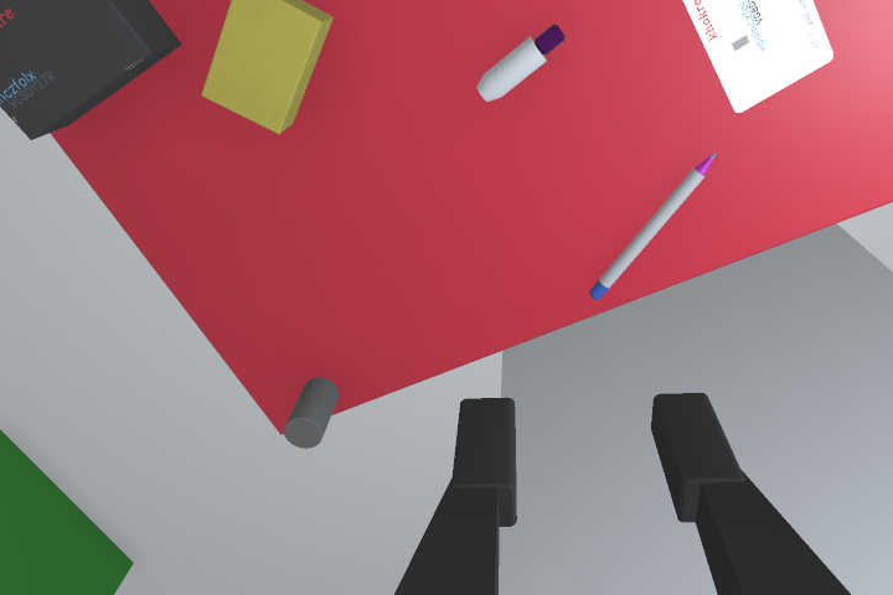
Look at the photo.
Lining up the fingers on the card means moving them 11.4 cm to the right and 2.6 cm up.
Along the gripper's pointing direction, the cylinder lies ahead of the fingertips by 24.0 cm.
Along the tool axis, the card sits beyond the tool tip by 27.2 cm.
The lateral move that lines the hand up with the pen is 6.8 cm to the right.
